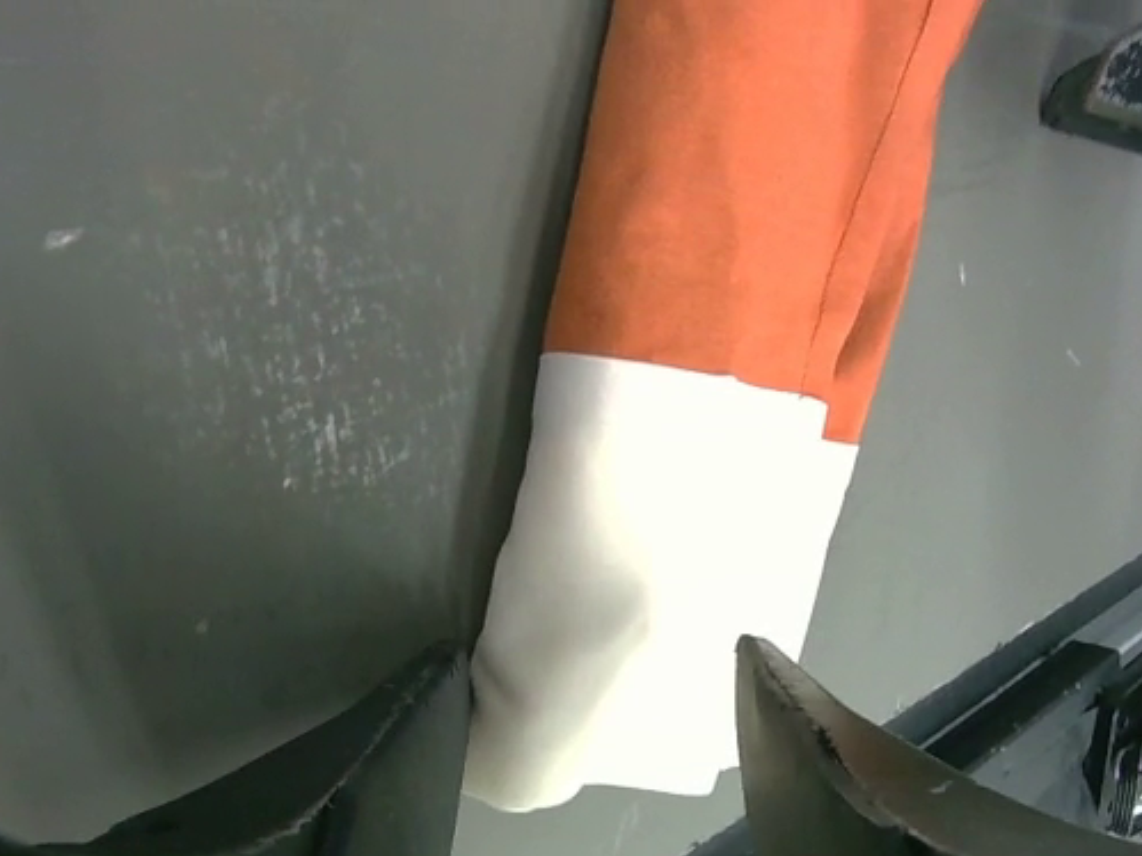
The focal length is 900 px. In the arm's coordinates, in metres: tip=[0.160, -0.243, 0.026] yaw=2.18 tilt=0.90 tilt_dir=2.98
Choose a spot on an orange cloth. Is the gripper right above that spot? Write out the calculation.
Orange cloth: at (749, 200)
Where the gripper would land: (593, 657)
Error right in the image ≈ 0.032 m
Error up in the image ≈ 0.074 m
Image right, in the arm's axes = (cos(yaw), sin(yaw)) = (cos(2.18), sin(2.18)) = (-0.572, 0.820)
Image up, in the arm's axes = (-sin(yaw), cos(yaw)) = (-0.820, -0.572)
Move = error right × image right + error up × image up = 0.032 × (-0.572, 0.820) + 0.074 × (-0.820, -0.572) = (-0.079, -0.016) m
New position = tip + move = (0.160, -0.243) + (-0.079, -0.016) = (0.081, -0.259) m
Length of the move = √((-0.079)² + (-0.016)²) = 0.081 m
Lined up (within 0.02 m)? 0.081 ≥ 0.02, so no
